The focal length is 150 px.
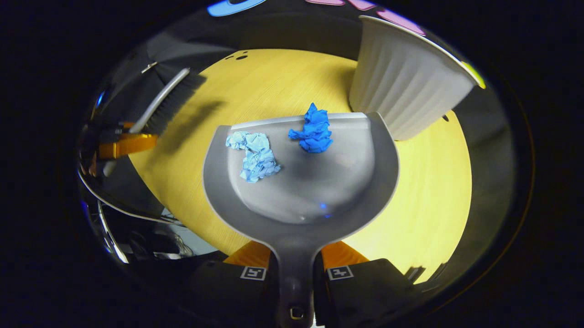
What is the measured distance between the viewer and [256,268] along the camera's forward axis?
0.06 m

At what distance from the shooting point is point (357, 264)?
0.206 ft

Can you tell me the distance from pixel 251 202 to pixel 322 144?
107 millimetres

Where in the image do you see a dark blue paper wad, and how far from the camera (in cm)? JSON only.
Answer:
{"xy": [314, 130], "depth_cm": 14.8}

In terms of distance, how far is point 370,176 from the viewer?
0.14 m

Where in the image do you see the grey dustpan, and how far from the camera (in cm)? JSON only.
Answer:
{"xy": [301, 196], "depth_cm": 14.8}

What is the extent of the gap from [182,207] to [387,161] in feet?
1.00

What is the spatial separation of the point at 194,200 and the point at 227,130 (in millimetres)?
142

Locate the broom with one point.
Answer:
[169,102]

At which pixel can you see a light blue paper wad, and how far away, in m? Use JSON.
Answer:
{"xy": [255, 156], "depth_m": 0.161}

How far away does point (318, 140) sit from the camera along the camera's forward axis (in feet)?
0.50

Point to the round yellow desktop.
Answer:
[424,196]

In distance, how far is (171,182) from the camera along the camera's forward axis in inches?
8.02

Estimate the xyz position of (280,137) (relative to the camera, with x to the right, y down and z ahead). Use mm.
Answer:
(-15, -40, 167)

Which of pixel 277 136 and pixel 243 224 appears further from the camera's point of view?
pixel 277 136

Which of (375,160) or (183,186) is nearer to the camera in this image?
(375,160)

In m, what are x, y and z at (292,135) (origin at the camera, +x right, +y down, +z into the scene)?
(0.000, -0.040, 0.159)

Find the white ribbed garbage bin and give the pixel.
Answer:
[401, 77]

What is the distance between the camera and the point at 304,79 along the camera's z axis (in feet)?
0.84

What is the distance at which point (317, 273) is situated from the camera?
6.6 cm

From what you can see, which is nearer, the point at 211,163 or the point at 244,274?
the point at 244,274

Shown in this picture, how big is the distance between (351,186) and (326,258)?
0.284 ft

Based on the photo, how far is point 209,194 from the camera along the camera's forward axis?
12.4 cm
